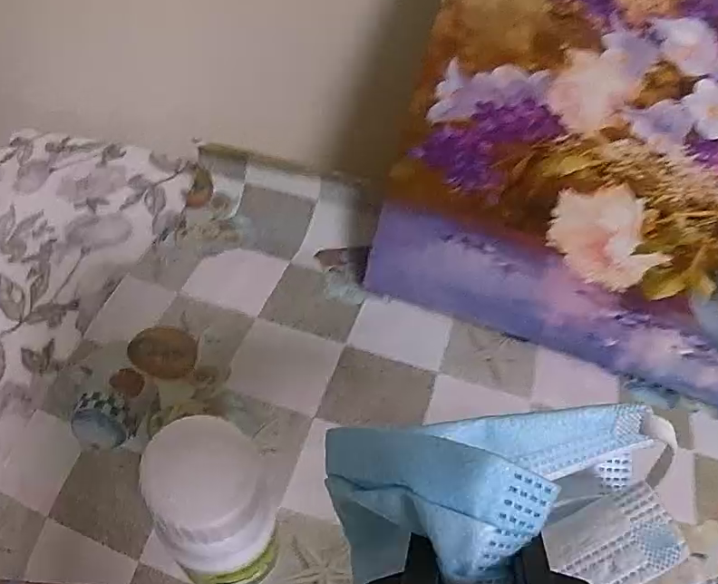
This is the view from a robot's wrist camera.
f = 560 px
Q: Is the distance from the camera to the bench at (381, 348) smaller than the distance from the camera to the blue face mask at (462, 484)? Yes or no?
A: no
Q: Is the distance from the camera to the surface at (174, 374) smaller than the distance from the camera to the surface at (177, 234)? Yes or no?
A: yes
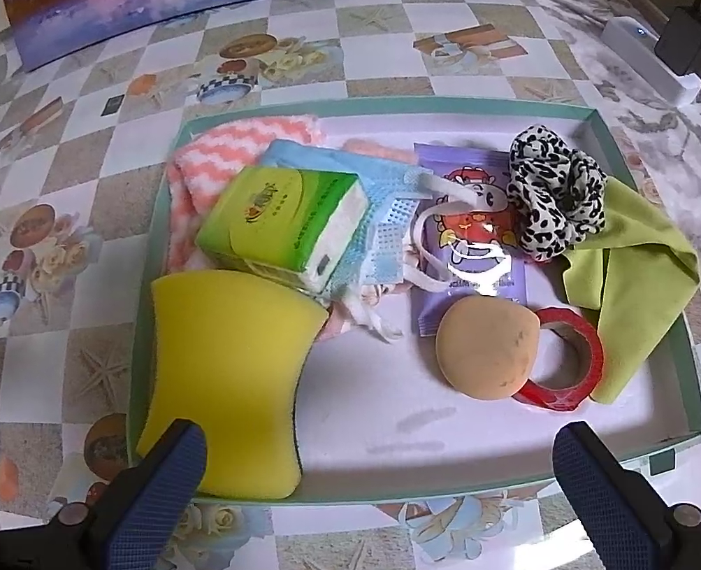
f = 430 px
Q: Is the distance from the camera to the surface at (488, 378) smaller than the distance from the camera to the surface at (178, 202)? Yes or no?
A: yes
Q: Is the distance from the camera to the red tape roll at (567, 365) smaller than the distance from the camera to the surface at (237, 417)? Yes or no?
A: no
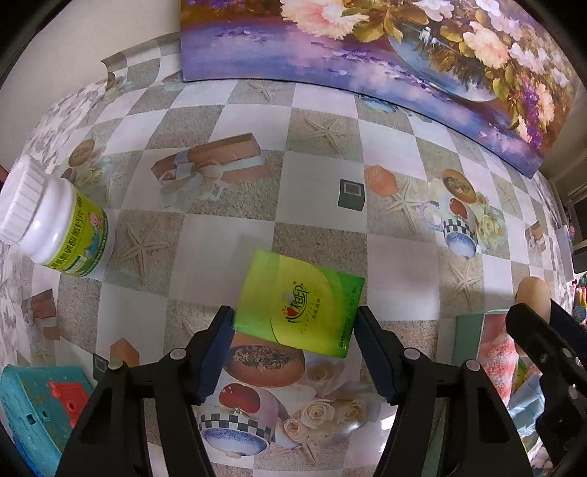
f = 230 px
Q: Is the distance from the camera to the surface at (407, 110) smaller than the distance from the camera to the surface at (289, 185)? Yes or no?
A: no
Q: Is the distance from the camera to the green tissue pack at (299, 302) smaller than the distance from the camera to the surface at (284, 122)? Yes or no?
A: yes
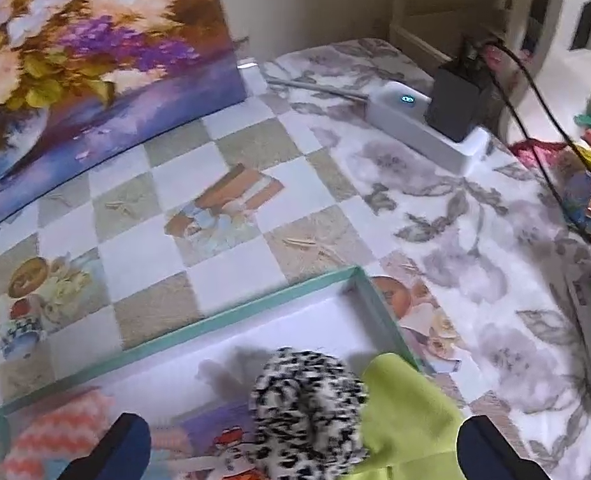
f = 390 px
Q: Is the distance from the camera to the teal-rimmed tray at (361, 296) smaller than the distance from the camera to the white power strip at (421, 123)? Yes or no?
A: yes
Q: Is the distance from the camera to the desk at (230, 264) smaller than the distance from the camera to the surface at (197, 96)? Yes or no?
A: yes
